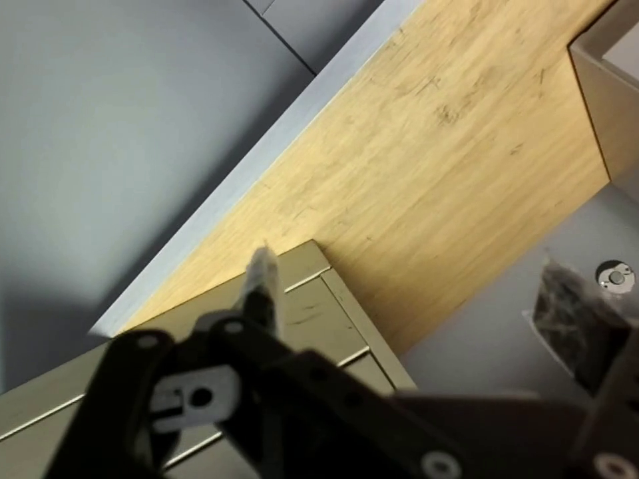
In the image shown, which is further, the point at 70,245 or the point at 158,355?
the point at 70,245

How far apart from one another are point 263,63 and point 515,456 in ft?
1.285

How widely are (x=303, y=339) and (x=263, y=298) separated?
0.319 meters

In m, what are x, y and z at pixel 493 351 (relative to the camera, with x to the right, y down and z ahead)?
(0.334, 0.216, 0.948)

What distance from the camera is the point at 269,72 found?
1.356ft

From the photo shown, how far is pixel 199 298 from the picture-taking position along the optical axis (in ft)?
1.558

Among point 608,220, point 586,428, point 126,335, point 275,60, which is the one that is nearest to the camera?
point 586,428

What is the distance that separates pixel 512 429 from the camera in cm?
8.8

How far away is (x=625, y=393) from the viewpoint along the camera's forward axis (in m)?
0.090

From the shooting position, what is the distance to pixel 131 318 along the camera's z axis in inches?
17.92

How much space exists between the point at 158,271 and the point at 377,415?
0.378m

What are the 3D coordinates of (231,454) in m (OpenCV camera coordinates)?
(-0.071, 0.172, 0.389)

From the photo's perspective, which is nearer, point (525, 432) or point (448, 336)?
point (525, 432)

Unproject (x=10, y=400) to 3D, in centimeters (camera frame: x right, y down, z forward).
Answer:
(-27.2, 14.2, 42.3)

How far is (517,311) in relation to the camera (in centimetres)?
94.5

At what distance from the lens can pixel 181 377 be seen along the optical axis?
110 mm

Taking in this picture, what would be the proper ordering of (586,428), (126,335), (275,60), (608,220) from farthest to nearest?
(608,220) > (275,60) > (126,335) > (586,428)

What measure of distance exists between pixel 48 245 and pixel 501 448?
0.555 m

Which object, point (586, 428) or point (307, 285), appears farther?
point (307, 285)

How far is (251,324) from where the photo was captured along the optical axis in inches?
4.61

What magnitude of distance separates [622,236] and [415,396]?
951 mm

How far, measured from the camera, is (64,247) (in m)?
0.515

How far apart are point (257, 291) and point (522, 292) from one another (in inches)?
35.75
